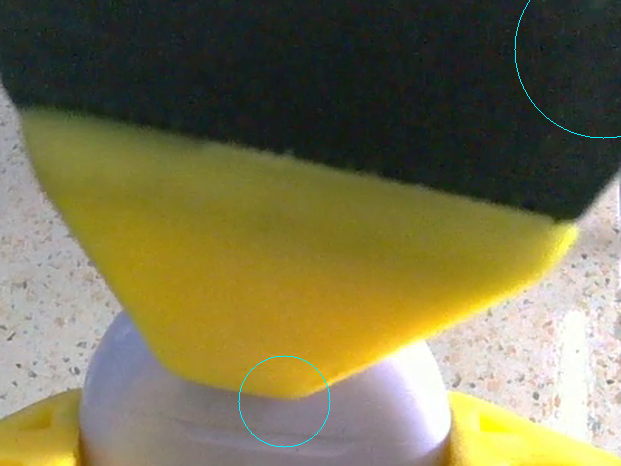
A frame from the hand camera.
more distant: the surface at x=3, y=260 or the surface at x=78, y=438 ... The surface at x=3, y=260.
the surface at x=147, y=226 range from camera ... 3.7 cm.
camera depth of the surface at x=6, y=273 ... 23.4 cm.
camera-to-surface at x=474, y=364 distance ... 22.2 cm.
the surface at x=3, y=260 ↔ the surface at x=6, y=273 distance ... 0.6 cm.
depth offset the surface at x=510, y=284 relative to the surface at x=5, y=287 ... -19.4 cm.
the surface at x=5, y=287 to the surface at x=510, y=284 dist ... 23.7 cm.
